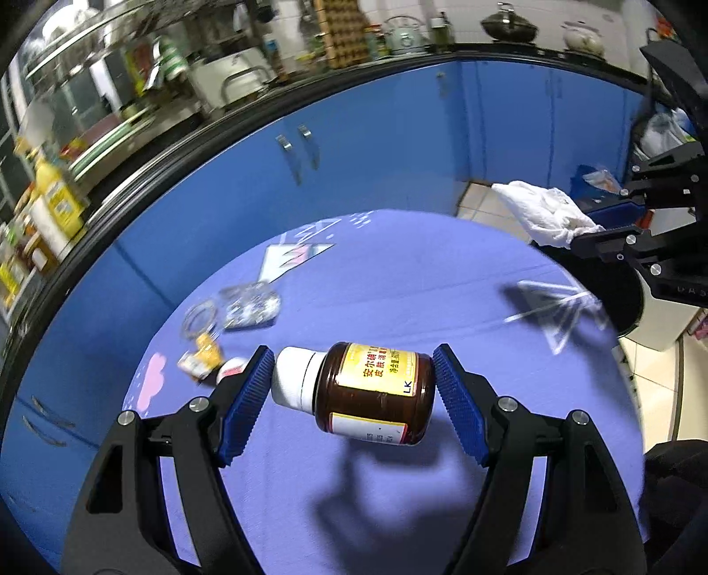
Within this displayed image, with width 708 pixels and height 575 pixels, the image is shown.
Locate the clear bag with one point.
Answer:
(252, 304)

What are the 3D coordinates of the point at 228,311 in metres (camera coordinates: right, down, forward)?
(-0.157, 0.035, 0.318)

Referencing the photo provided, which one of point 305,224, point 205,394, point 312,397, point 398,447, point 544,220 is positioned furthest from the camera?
point 305,224

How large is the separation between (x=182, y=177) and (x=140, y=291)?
197 mm

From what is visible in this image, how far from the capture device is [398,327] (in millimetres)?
247

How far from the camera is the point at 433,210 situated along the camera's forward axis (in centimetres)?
108.1

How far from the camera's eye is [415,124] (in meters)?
0.787

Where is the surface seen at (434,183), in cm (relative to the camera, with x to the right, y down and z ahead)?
(32.6, -40.5, 101.2)

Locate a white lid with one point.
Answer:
[232, 367]

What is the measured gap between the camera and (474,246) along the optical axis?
11.45 inches

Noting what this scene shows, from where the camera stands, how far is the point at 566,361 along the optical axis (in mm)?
173

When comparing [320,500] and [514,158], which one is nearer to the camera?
[320,500]

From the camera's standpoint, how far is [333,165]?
0.590m

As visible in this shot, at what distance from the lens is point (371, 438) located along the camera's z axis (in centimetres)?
9.8

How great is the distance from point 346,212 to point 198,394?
55.0 centimetres

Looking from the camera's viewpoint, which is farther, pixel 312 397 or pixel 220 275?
pixel 220 275

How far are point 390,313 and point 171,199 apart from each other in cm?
36.7

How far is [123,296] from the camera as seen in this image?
32.2cm

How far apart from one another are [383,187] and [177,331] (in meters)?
0.659
